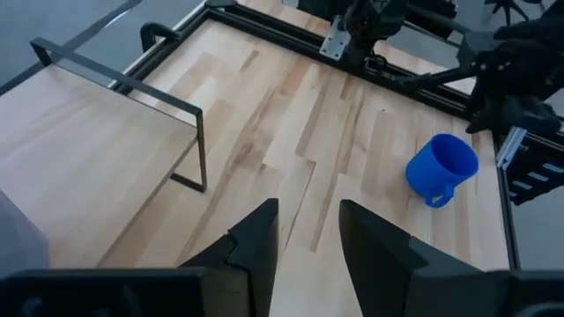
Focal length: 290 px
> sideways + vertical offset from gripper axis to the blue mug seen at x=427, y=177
Right: 23.1 centimetres, down: 13.4 centimetres.
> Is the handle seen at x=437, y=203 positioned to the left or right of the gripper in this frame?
Right.
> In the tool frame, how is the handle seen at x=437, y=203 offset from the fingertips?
Right: 24.1 centimetres, down: 17.0 centimetres, forward: 32.0 centimetres.
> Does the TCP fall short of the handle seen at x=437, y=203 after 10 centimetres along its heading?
Yes.
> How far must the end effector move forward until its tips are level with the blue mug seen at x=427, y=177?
34.7 centimetres.
